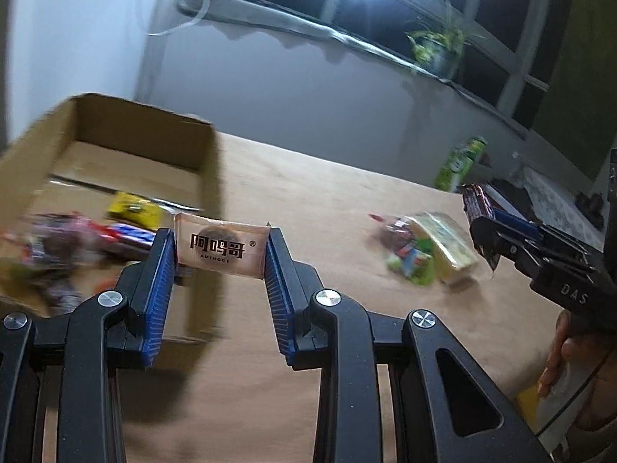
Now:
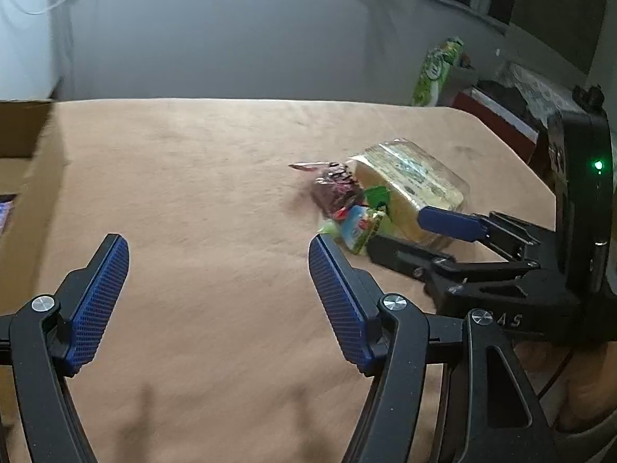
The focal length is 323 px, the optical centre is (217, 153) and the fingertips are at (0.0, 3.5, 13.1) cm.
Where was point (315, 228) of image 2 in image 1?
[384, 259]
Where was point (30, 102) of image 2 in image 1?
[188, 118]
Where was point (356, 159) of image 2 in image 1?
[410, 219]
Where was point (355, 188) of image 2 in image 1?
[413, 237]
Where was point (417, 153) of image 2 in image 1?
[449, 223]
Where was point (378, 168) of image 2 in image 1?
[425, 227]
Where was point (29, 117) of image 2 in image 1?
[182, 131]
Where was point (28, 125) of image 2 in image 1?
[178, 137]
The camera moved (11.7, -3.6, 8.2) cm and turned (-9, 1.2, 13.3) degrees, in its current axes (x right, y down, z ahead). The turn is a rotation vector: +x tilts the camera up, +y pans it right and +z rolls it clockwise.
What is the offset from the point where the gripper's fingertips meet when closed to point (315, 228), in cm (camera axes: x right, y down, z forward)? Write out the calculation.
Match in image 1: (384, 259)
Lens distortion: too large to triangulate
Estimated depth ≈ 25.0 cm
Right of the camera ≈ 7.9 cm
Down from the camera ≈ 6.1 cm
Offset = (right, down, depth) - fingertips = (7.9, 6.1, 25.0) - (0.0, 3.5, 13.1) = (7.9, 2.6, 11.9) cm
Between the fingers? no
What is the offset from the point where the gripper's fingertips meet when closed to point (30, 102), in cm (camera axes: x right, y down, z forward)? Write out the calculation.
Match in image 1: (188, 118)
Lens distortion: too large to triangulate
Estimated depth ≈ 25.5 cm
Right of the camera ≈ -17.0 cm
Down from the camera ≈ -4.7 cm
Offset = (right, down, depth) - fingertips = (-17.0, -4.7, 25.5) - (0.0, 3.5, 13.1) = (-17.0, -8.2, 12.4) cm
Between the fingers? no
